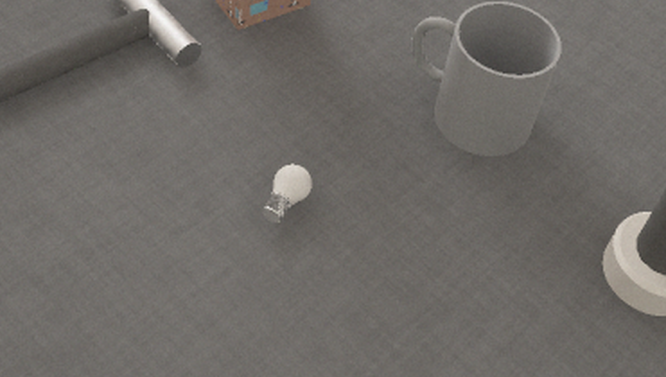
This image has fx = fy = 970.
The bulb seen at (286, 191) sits 30 in from the camera.
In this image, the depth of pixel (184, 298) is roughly 28 in.
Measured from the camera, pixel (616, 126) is 34 in away.
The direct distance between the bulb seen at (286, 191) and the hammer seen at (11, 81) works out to 10 in.
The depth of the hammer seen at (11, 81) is 31 in.
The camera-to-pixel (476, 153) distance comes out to 32 in.
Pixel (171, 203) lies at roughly 30 in from the camera.
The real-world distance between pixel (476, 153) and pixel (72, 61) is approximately 14 in.
